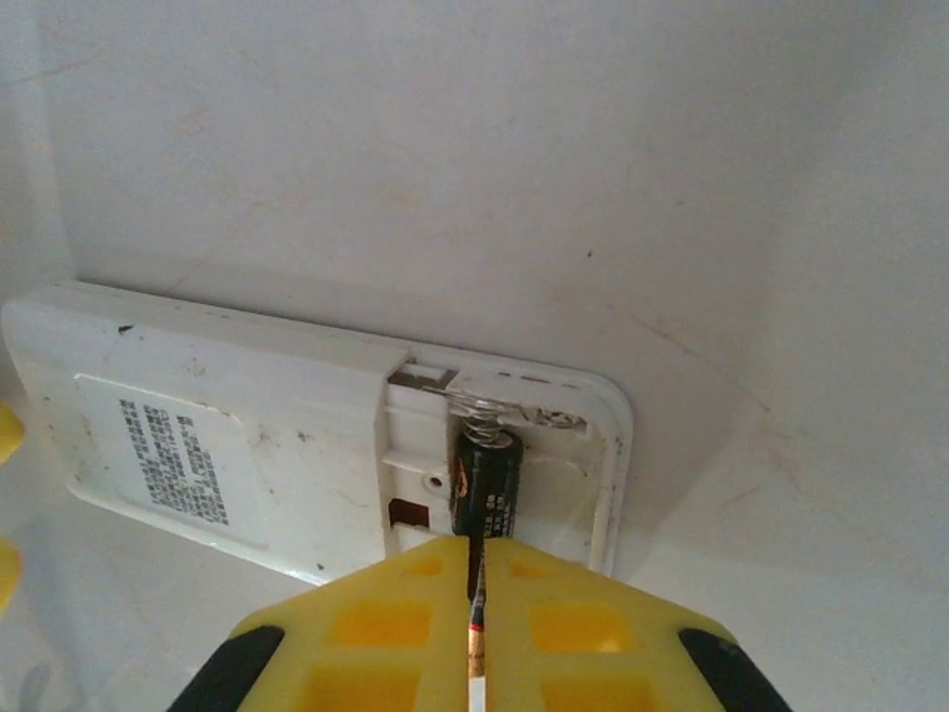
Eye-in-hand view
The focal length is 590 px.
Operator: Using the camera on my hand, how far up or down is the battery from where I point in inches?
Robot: Up by 0.7 inches
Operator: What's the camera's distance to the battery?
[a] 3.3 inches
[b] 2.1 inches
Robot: [a] 3.3 inches
